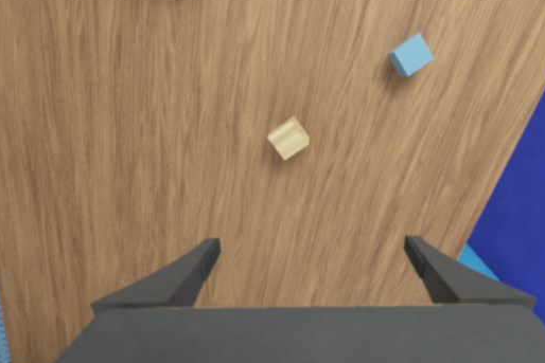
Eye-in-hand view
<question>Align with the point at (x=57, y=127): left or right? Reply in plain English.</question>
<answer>With respect to the fingers, the point at (x=57, y=127) is located on the left.</answer>
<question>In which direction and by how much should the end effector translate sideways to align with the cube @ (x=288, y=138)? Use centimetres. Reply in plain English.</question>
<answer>Compared with the fingertips, the cube @ (x=288, y=138) sits off to the side by 2.8 cm to the left.</answer>
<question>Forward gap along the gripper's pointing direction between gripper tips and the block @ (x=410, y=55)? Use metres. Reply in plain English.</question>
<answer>Along where the gripper points, the separation between its tips and the block @ (x=410, y=55) is 0.196 m.</answer>
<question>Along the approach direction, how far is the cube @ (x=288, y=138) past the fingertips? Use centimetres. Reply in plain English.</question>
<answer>Along the tool axis, the cube @ (x=288, y=138) sits beyond the tool tip by 19.7 cm.</answer>
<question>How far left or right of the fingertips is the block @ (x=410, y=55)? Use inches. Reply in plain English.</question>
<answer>Laterally, the block @ (x=410, y=55) lies away from the gripper tips by 4.4 in to the right.</answer>
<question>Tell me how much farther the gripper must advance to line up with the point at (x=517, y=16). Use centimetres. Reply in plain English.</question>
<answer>In the pointing direction, the distance still to close between the jaws and the point at (x=517, y=16) is 22.3 cm.</answer>
